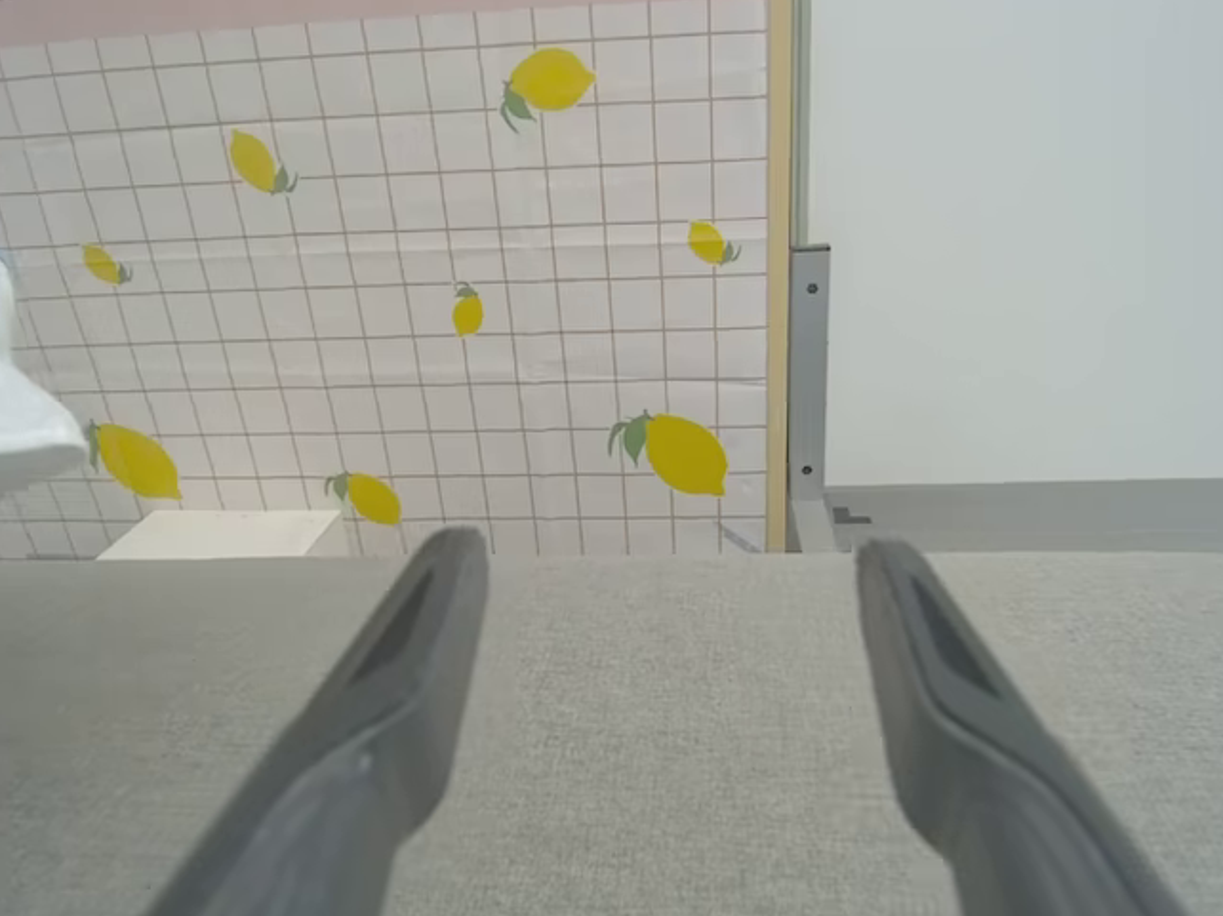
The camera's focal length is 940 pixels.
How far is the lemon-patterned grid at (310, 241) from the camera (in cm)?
91.7
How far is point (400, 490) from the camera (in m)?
0.990
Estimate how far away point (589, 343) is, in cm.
90.3
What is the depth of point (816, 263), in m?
1.014
